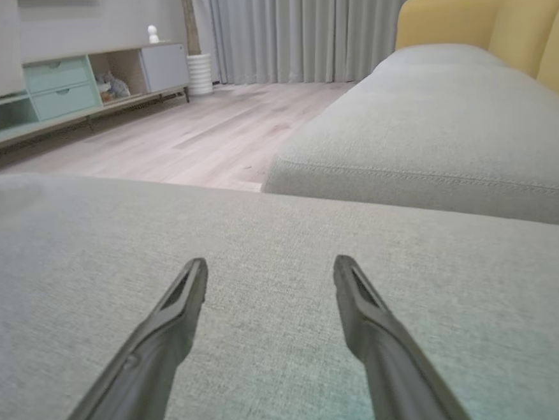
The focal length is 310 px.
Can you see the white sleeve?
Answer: Nope.
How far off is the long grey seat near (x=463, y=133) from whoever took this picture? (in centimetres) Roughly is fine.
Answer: 49
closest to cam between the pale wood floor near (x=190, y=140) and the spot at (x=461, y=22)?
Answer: pale wood floor near (x=190, y=140)
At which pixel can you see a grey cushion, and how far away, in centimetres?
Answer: (x=17, y=292), 18 centimeters
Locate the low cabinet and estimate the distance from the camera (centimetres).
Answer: (x=68, y=91), 193 centimeters
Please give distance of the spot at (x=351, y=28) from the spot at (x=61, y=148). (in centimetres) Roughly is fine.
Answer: 276
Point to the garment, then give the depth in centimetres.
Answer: Not in the image.
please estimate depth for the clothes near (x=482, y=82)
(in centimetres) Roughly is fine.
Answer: Clothes not found.
